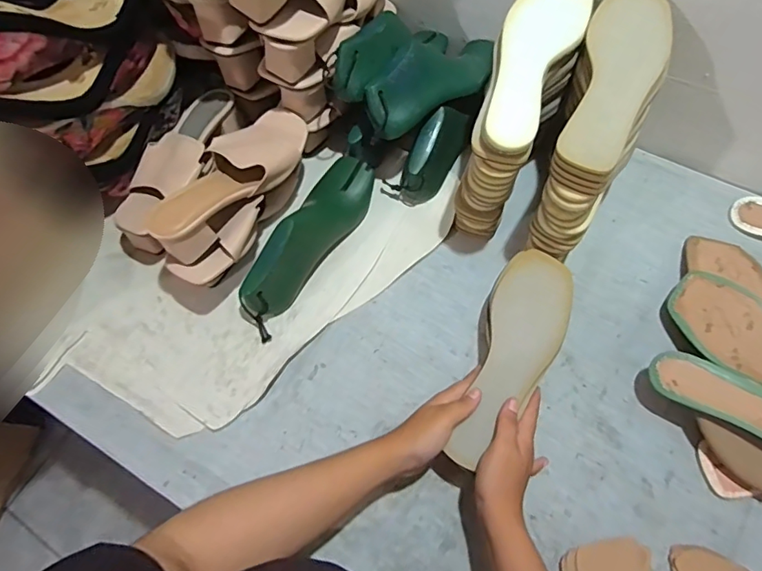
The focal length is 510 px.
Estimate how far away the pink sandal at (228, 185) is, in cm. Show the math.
Opposite edges: (159, 242), (297, 116)
True size ≈ 22.6 cm
Apparent size = √((297 − 159)² + (242 − 116)²) = 187 px
Distance from the camera = focal length × true size / apparent size = 510 × 22.6 / 187 = 61.6 cm
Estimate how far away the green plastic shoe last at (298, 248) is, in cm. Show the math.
Opposite edges: (366, 162), (247, 316)
True size ≈ 25.2 cm
Apparent size = √((366 − 247)² + (316 − 162)²) = 195 px
Distance from the camera = focal length × true size / apparent size = 510 × 25.2 / 195 = 65.9 cm
